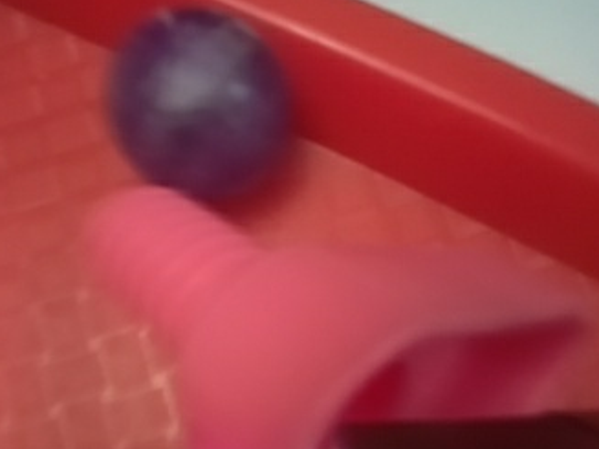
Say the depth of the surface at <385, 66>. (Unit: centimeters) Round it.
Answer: roughly 9 centimeters
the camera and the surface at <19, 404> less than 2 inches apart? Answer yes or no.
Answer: no
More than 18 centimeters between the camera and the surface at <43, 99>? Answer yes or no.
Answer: no
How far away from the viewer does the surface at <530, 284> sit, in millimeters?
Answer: roughly 95 millimeters
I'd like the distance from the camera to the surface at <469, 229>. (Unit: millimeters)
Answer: roughly 99 millimeters
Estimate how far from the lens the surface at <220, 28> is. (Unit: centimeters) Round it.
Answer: roughly 9 centimeters
